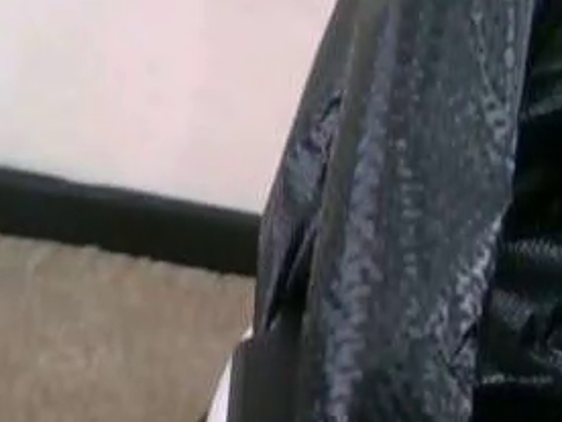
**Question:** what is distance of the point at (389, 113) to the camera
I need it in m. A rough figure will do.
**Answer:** About 0.09 m from the camera.

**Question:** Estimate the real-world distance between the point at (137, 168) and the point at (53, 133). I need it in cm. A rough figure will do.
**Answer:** Approximately 6 cm.

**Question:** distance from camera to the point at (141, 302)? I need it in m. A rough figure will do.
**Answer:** The camera is 0.52 m from the point at (141, 302).

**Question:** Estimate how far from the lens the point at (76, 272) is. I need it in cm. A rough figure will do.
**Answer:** Around 51 cm.

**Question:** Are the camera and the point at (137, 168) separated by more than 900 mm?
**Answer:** No

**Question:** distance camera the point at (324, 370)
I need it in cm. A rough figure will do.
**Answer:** Estimated at 9 cm.

